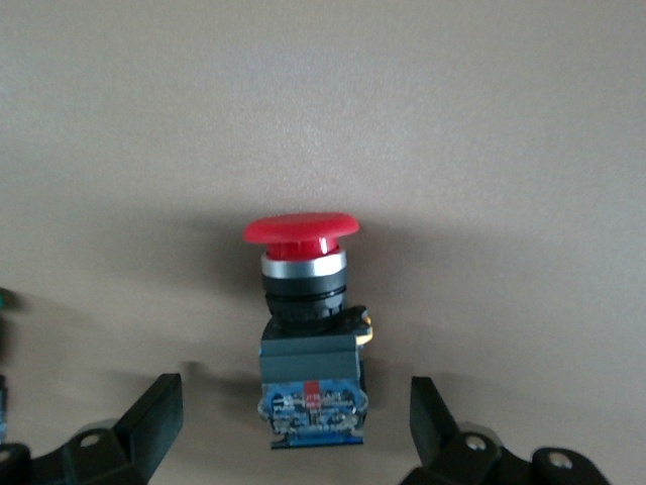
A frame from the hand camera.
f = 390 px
Input: Looking at the image, how far left or right of the fingertips is the red button located at (x=303, y=244) (cm)? Reply in plain English.
Output: The lateral offset of the red button located at (x=303, y=244) from the gripper fingertips is 0.3cm right.
Input: on the wrist cam picture how far up or down is the red button located at (x=303, y=244) from where the fingers aim
I need it in cm. Reply in plain English.
Output: Relative to where the jaws point in the wrist view, the red button located at (x=303, y=244) is 6.4cm up.
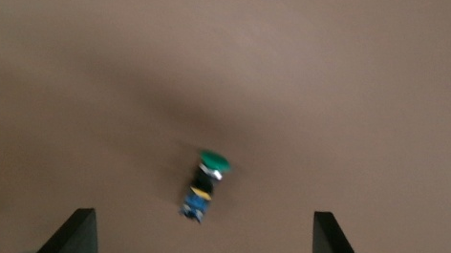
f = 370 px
Input: Looking at the image, how far left or right of the fingertips is the green button located at (x=204, y=185) (cm)? Reply in plain English.
Output: The lateral offset of the green button located at (x=204, y=185) from the gripper fingertips is 2.1cm left.
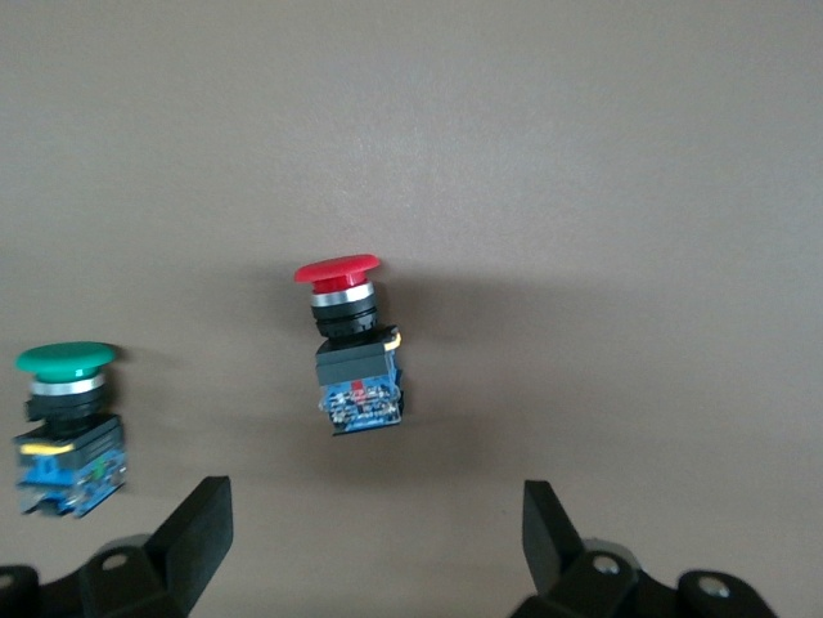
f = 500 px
Input: Looking at the image, how far left or right of the fingertips is the red button located at (x=349, y=340) (cm)? Reply in plain English.
Output: The lateral offset of the red button located at (x=349, y=340) from the gripper fingertips is 1.8cm left.
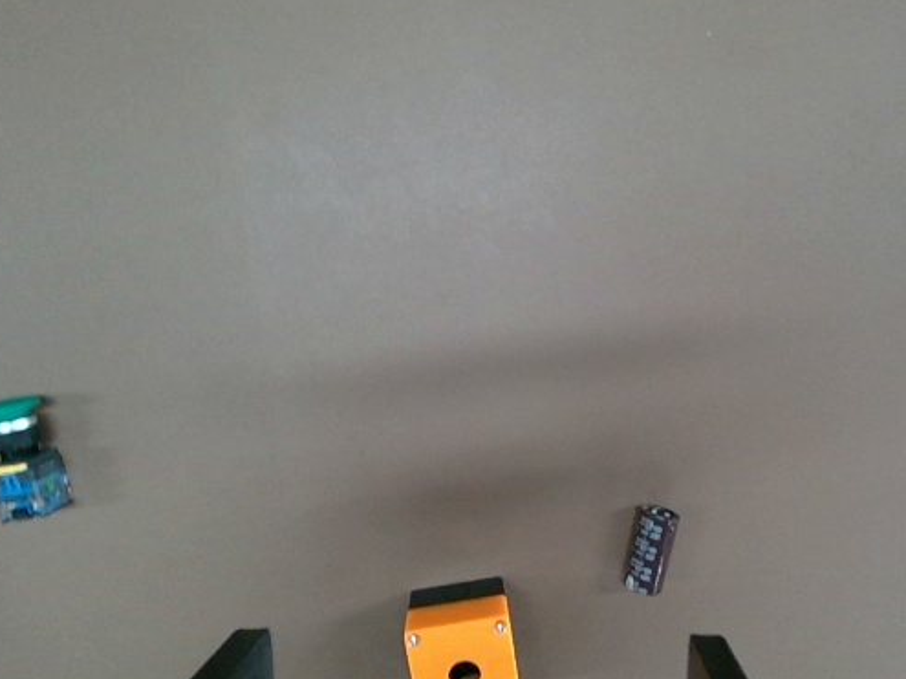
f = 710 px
Input: Looking at the image, how far left or right of the fingertips is the orange box located at (x=460, y=657) (cm)? Reply in plain English.
Output: The lateral offset of the orange box located at (x=460, y=657) from the gripper fingertips is 3.6cm left.
